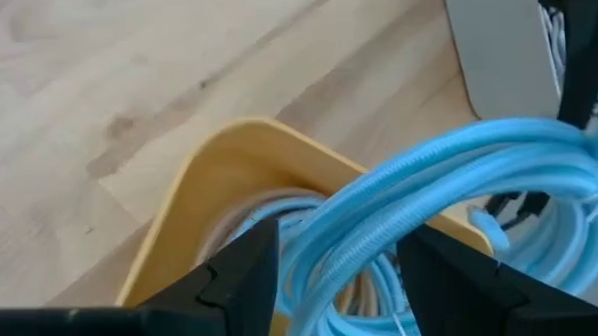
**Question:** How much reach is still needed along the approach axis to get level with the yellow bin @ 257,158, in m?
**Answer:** 0.117

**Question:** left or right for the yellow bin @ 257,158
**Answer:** left

